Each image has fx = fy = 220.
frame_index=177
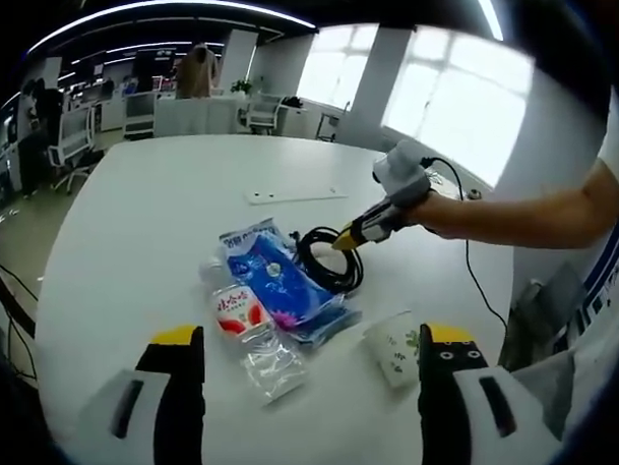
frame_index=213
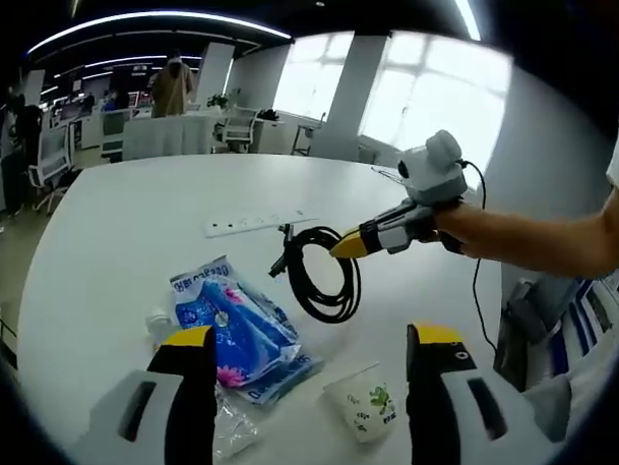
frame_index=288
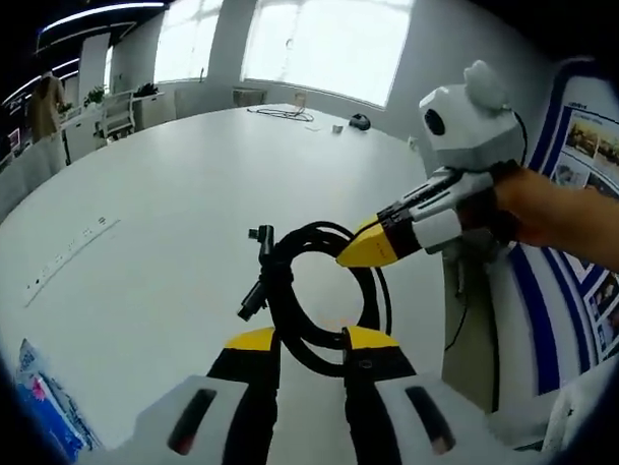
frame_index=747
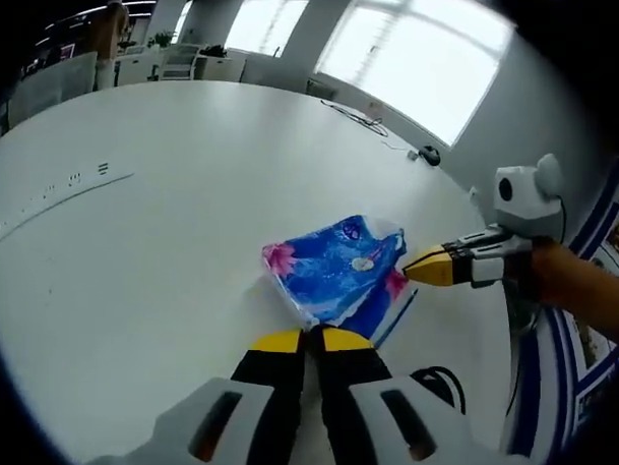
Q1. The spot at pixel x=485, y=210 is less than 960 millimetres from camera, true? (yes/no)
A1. no

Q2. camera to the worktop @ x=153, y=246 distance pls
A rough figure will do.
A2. approximately 136 millimetres

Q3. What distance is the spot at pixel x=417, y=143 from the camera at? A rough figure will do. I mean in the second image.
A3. approximately 2163 millimetres

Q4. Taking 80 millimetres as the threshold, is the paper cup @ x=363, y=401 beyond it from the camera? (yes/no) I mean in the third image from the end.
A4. yes

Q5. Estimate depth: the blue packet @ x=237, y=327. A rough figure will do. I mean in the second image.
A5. approximately 215 millimetres

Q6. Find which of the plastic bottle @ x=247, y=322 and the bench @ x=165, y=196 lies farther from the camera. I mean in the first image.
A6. the bench

